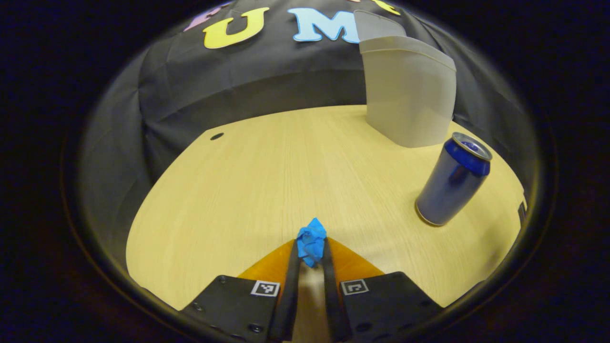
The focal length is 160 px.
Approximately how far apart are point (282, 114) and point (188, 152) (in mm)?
411

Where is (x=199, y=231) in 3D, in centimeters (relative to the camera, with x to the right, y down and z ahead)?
(-16.2, 9.6, 17.9)

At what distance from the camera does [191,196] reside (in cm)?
24.5

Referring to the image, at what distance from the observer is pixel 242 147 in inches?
14.54

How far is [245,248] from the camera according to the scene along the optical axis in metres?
0.158

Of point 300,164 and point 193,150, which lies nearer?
point 300,164

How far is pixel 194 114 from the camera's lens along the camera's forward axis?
55.7 cm

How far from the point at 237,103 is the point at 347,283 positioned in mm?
757

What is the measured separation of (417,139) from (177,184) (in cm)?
58.7

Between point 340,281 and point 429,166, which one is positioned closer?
point 340,281

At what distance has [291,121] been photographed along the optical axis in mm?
486

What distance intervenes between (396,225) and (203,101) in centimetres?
85.0

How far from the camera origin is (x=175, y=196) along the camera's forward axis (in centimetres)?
25.1

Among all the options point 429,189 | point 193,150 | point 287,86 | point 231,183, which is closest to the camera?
point 429,189

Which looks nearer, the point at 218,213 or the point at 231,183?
the point at 218,213

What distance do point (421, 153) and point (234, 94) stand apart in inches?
28.86

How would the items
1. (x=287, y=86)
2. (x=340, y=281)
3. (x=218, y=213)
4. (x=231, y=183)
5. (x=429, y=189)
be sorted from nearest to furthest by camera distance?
(x=340, y=281) → (x=429, y=189) → (x=218, y=213) → (x=231, y=183) → (x=287, y=86)

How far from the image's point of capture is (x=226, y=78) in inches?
18.65

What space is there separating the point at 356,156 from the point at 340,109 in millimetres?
377

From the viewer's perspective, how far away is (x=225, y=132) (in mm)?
513

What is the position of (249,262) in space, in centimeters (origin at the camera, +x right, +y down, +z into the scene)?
(-6.4, 11.3, 14.2)

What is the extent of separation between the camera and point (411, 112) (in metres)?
0.231

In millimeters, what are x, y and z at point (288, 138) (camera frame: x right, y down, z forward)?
(-42, -108, 373)
